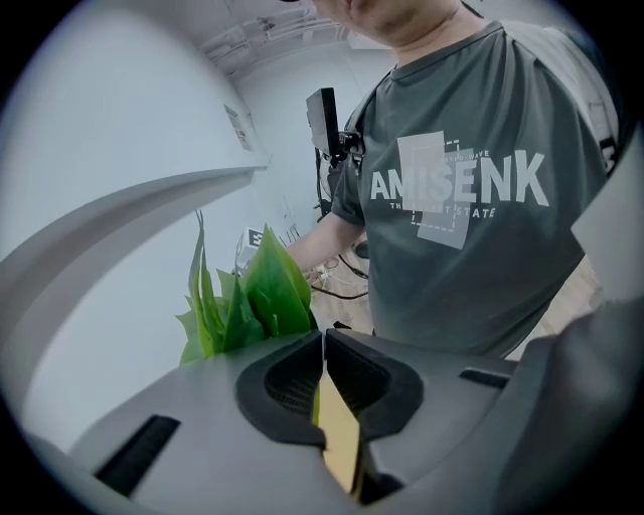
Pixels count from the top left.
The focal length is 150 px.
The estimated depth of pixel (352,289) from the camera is 5.5 ft.
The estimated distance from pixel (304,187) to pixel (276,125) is 3.6 ft.
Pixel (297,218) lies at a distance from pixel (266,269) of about 8.4 ft.
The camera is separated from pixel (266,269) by 0.3 ft.
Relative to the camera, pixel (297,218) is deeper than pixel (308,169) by 1.3 ft.
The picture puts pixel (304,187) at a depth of 7.6 ft.
